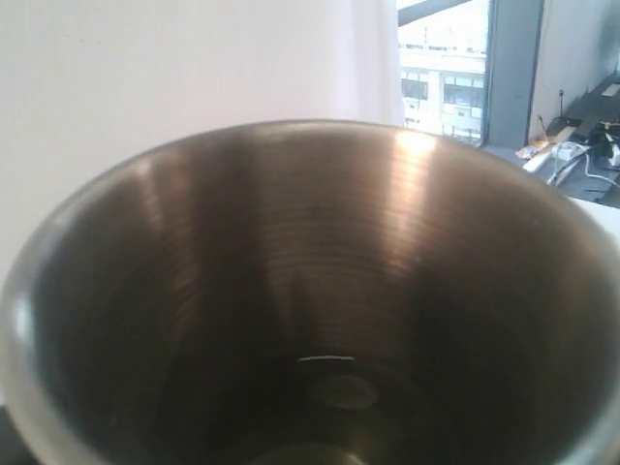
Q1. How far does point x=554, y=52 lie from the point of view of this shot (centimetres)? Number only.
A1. 222.9

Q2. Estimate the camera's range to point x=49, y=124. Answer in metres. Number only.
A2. 0.399

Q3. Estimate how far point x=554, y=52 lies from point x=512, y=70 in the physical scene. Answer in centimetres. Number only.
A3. 24.6

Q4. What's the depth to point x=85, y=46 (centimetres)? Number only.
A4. 40.2

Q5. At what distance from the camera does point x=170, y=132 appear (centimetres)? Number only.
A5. 48.7

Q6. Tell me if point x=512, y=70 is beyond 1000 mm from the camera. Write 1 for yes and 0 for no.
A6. 1

